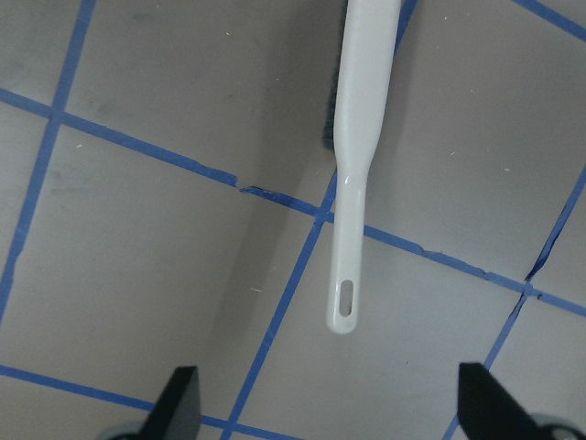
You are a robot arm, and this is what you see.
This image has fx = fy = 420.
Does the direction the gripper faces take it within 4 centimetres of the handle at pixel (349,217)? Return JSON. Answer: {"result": false}
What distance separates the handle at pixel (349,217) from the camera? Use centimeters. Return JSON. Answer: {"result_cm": 33.1}
